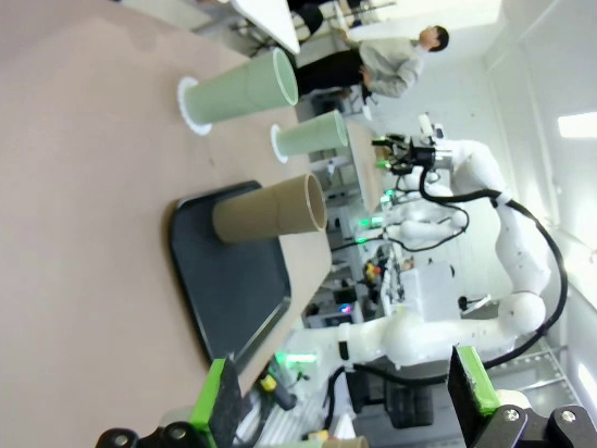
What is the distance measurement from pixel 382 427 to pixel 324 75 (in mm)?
3319

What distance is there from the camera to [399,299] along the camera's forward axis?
8.821ft

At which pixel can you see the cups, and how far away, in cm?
(270, 209), 55.8 cm

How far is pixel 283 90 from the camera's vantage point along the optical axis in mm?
535

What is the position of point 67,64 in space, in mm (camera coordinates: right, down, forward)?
(-254, -173, 361)

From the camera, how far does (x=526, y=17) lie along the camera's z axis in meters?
3.102

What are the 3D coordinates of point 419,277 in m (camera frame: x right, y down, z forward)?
(0.847, 0.380, 2.701)

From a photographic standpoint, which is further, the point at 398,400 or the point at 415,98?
the point at 415,98

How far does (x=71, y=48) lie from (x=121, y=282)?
26.8 centimetres

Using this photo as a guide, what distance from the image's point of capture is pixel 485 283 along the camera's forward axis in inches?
176.10

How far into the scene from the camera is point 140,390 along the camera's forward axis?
0.382 meters

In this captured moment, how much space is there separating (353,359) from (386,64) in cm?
235.4

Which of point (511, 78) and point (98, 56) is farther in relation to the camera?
point (511, 78)

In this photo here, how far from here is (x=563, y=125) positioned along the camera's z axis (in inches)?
117.98

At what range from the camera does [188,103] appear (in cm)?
57.8

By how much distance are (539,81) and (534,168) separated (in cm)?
105.1

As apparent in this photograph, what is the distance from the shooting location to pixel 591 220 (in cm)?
282.9

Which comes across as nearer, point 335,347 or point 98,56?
point 98,56
